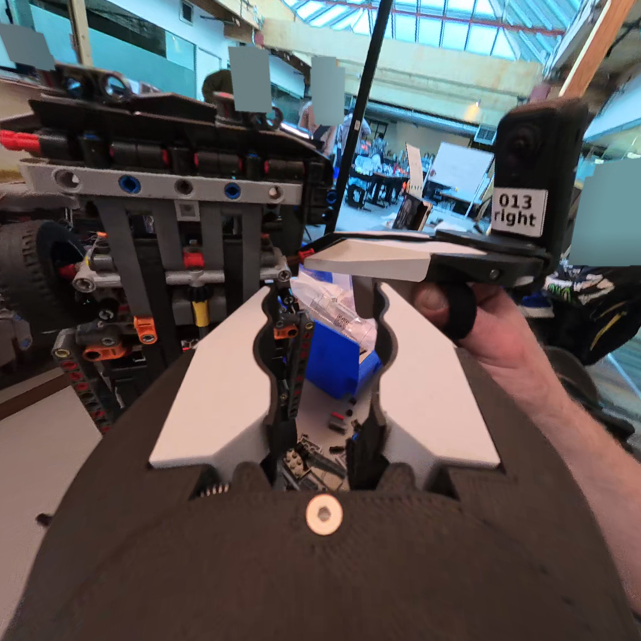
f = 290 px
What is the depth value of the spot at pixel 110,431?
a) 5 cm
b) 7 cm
b) 7 cm
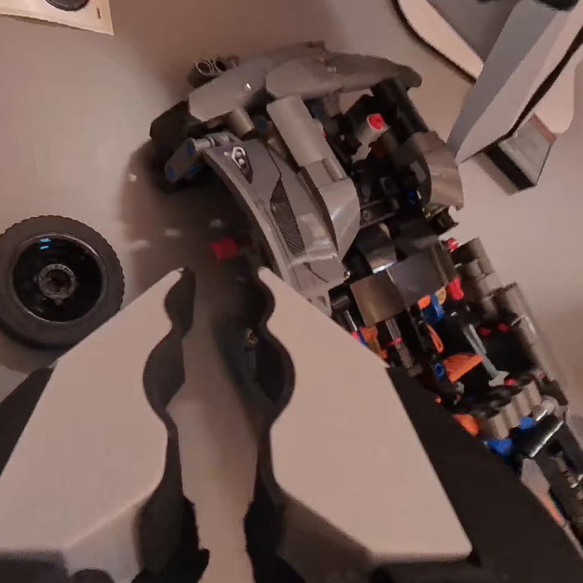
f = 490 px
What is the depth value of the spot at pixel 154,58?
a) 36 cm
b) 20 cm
b) 20 cm
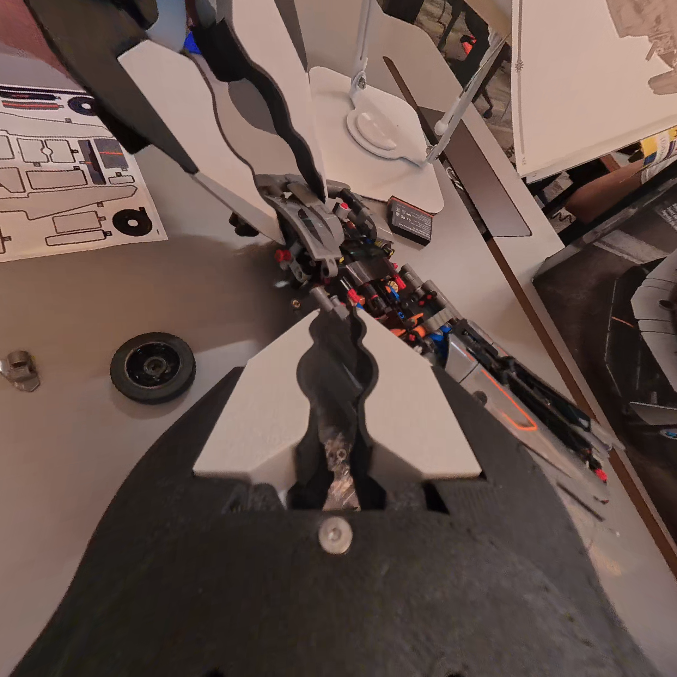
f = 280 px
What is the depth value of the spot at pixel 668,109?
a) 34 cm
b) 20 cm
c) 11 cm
b) 20 cm
